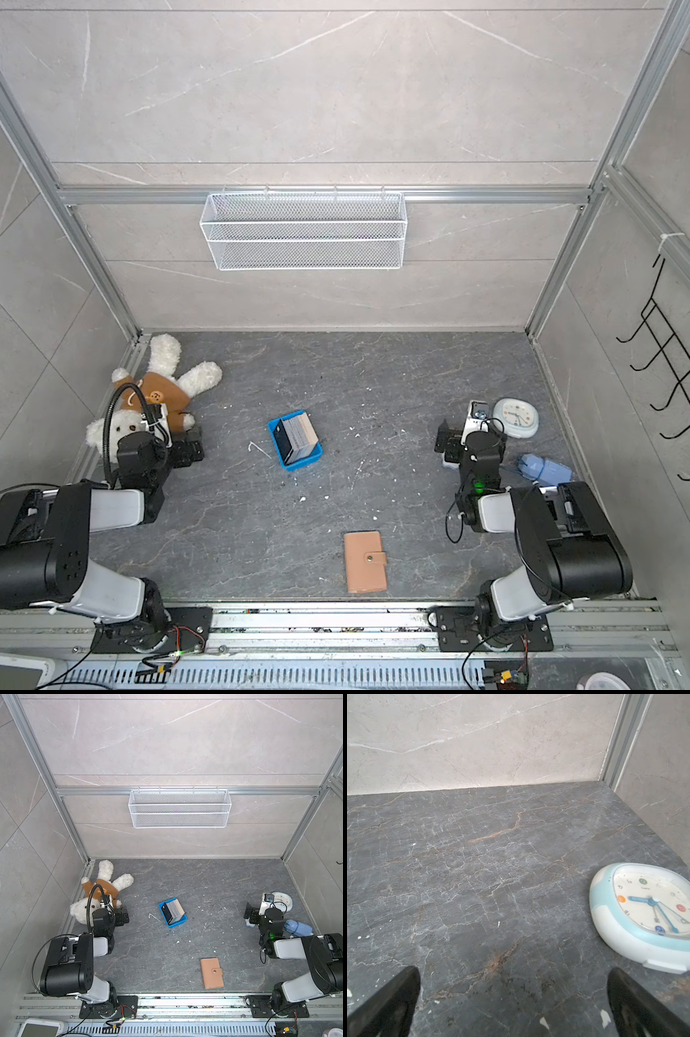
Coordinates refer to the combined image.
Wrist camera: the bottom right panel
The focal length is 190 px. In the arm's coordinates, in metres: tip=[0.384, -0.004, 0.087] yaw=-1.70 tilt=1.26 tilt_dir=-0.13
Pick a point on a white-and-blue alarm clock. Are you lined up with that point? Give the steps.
White-and-blue alarm clock: at (652, 908)
Spot straight below the gripper: (511, 1012)
Gap right in the image: about 0.129 m
Gap up in the image: about 0.066 m
Image right, in the arm's axes = (cos(yaw), sin(yaw)) = (cos(-1.70), sin(-1.70)) = (-0.129, -0.992)
Image up, in the arm's axes = (-sin(yaw), cos(yaw)) = (0.992, -0.129)
Move = gap right * image right + gap up * image up = 0.129 * (-0.129, -0.992) + 0.066 * (0.992, -0.129) = (0.049, -0.136) m
Goal = tip + move = (0.384, -0.004) + (0.049, -0.136) = (0.433, -0.140) m
Length of the move = sqrt(0.049^2 + (-0.136)^2) = 0.145 m
Lined up (within 0.02 m)? 0.145 >= 0.02, so no
